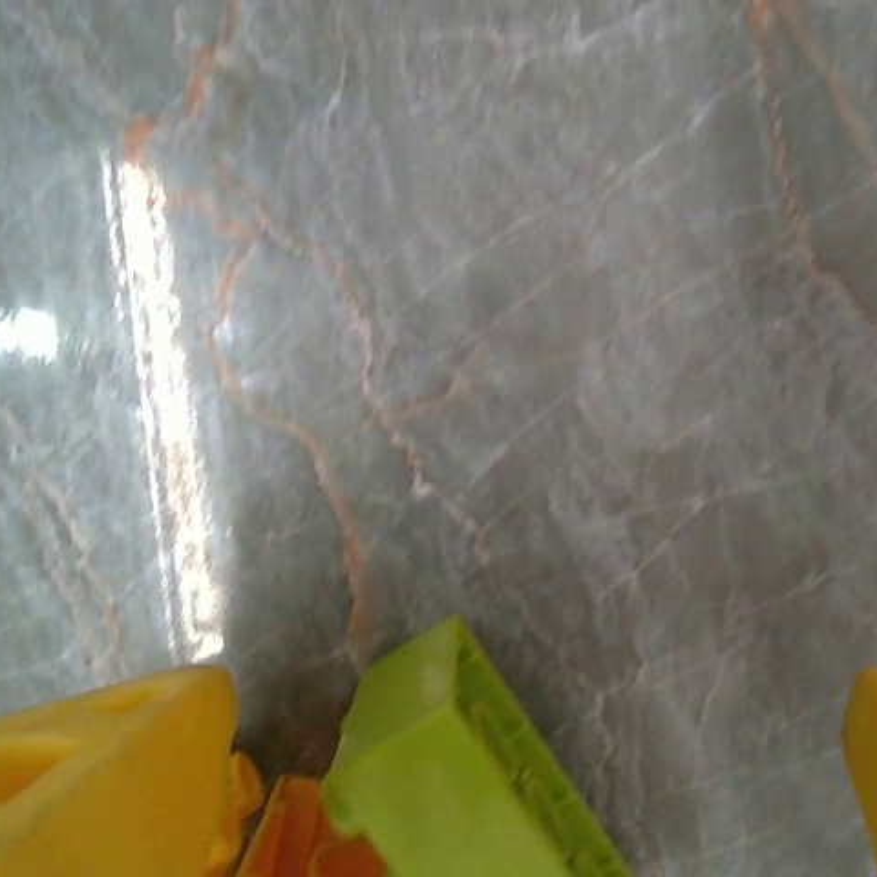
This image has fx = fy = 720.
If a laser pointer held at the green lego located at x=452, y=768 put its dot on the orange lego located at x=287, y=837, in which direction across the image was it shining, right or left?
left
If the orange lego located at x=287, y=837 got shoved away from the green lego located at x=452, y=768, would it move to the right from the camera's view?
no
